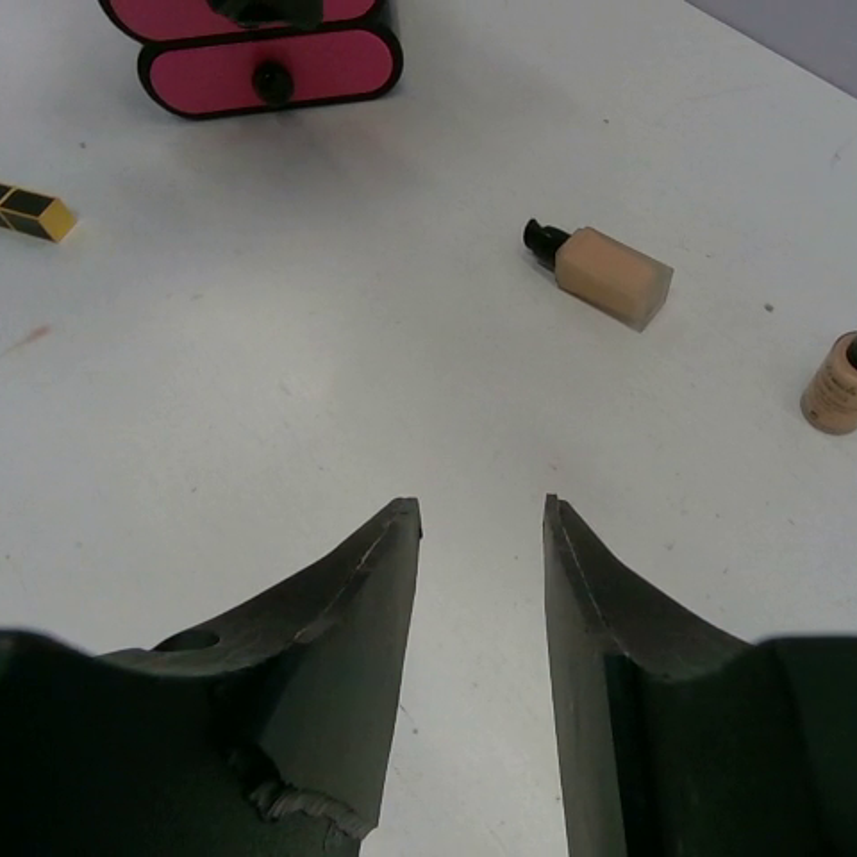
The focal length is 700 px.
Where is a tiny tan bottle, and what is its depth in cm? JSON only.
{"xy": [599, 268], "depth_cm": 43.1}
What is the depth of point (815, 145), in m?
0.522
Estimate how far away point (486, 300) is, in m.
0.456
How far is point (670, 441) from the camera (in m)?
0.403
